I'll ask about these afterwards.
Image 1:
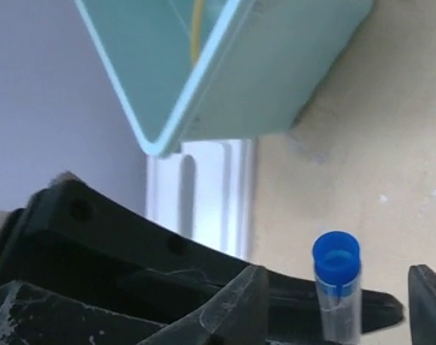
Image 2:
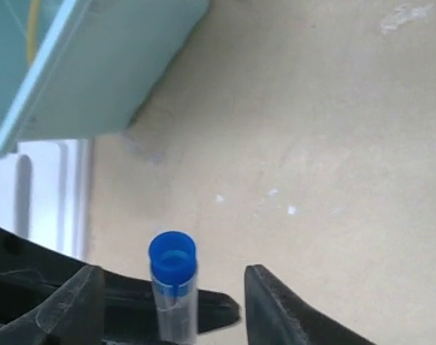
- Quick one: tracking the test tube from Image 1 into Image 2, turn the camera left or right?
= left
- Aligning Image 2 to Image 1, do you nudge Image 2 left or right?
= right
